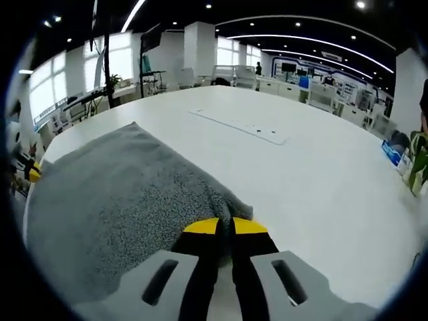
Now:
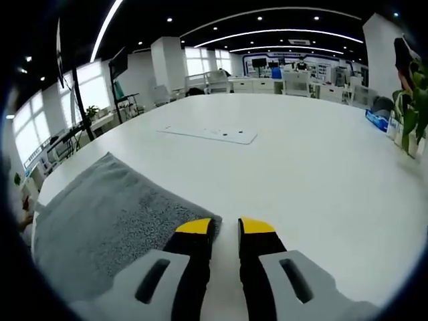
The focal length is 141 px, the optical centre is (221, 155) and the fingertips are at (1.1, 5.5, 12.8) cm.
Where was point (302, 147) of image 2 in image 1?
[326, 159]
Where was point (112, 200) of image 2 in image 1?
[138, 171]
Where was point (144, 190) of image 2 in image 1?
[179, 168]
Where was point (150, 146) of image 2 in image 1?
[182, 124]
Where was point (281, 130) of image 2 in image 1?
[309, 139]
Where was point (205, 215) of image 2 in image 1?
[238, 203]
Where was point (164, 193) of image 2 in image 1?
[202, 175]
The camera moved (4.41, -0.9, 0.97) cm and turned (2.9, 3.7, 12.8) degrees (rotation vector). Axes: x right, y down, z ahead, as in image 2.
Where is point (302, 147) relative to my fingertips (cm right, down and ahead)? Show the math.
Match in image 1: (326, 159)
Lens distortion: too large to triangulate
Estimated depth ≈ 21.9 cm
Right of the camera ≈ 14.4 cm
Down from the camera ≈ -1.5 cm
From the fingertips = (right, down, depth) - fingertips = (14.4, -1.5, 21.9) - (1.1, 5.5, 12.8) = (13.3, -7.0, 9.1) cm
Between the fingers? no
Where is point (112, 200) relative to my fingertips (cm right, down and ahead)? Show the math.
Match in image 1: (138, 171)
Lens distortion: too large to triangulate
Estimated depth ≈ 15.9 cm
Right of the camera ≈ -16.4 cm
Down from the camera ≈ 6.7 cm
From the fingertips = (right, down, depth) - fingertips = (-16.4, 6.7, 15.9) - (1.1, 5.5, 12.8) = (-17.5, 1.2, 3.1) cm
Between the fingers? no
